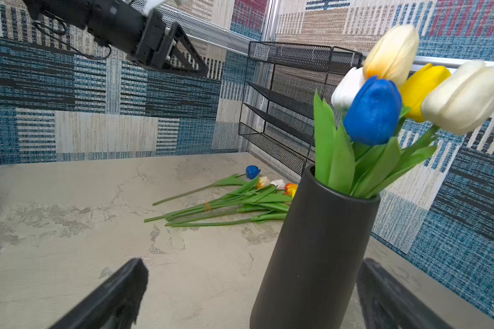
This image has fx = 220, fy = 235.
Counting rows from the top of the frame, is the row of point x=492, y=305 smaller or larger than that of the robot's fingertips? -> Larger.
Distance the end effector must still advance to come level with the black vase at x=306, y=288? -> 7 cm.
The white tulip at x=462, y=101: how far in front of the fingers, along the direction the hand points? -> 7 cm.
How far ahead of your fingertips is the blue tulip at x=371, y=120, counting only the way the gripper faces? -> 8 cm.
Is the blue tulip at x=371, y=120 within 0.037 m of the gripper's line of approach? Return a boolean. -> False
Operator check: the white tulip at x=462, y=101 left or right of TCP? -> Right.
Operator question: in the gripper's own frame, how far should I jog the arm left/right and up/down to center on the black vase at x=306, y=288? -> Right: 5 cm, down: 12 cm.
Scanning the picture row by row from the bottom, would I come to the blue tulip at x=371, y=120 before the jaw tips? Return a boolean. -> False.
